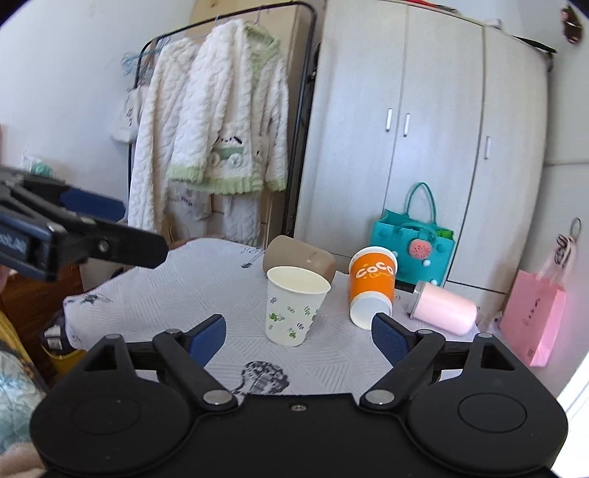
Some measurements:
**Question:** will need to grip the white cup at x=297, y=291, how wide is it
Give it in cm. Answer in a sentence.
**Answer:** I'd estimate 6.1 cm.

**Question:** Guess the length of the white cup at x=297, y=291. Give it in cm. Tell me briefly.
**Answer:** Estimated 9.6 cm.

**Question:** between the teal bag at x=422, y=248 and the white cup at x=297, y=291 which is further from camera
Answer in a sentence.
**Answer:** The teal bag is further.

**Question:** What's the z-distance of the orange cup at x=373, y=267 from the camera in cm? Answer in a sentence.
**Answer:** It's roughly 41.8 cm from the lens.

